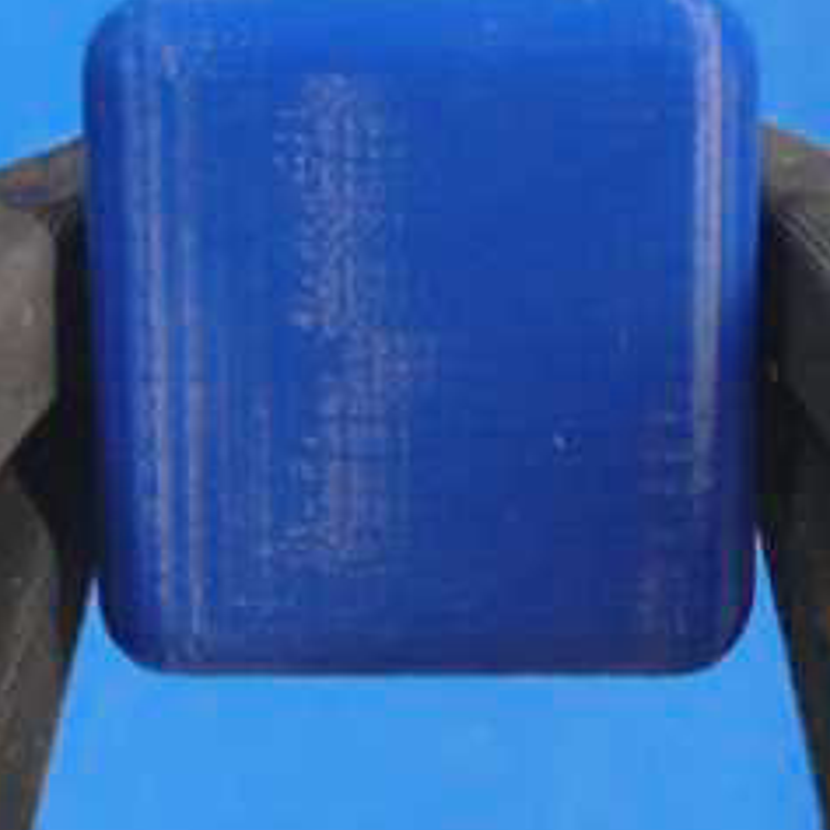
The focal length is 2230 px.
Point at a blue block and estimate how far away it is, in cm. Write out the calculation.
Location: (425, 309)
Edges: (89, 308), (758, 308)
Size in pixels = 758 − 89 = 669 px
Physical size ≈ 3.8 cm
Distance from the camera = focal length × physical size ÷ size in pixels = 2230 × 3.8 ÷ 669 = 12.7 cm
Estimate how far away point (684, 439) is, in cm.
12.5
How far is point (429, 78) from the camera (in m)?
0.124
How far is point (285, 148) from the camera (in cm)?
12.4
